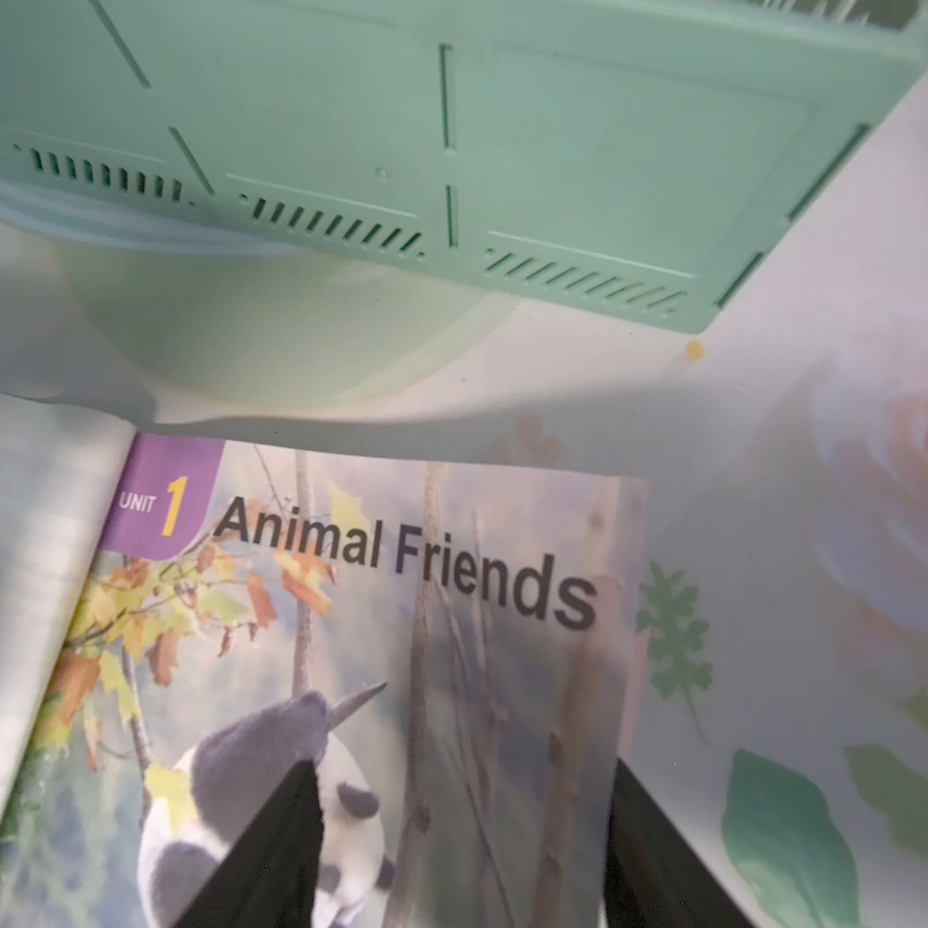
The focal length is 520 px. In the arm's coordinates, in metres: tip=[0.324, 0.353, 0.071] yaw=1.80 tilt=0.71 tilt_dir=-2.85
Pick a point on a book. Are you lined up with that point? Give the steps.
Book: at (370, 616)
Where the gripper would land, going straight down: (447, 718)
Offset right in the image ≈ -0.022 m
Offset up in the image ≈ 0.025 m
Image right, in the arm's axes = (cos(yaw), sin(yaw)) = (cos(1.80), sin(1.80)) = (-0.227, 0.974)
Image up, in the arm's axes = (-sin(yaw), cos(yaw)) = (-0.974, -0.227)
Move = offset right × image right + offset up × image up = -0.022 × (-0.227, 0.974) + 0.025 × (-0.974, -0.227) = (-0.019, -0.027) m
Target = tip + move = (0.324, 0.353) + (-0.019, -0.027) = (0.305, 0.326) m
Length of the move = √((-0.019)² + (-0.027)²) = 0.033 m
Lined up (within 0.02 m)? 0.033 ≥ 0.02, so no
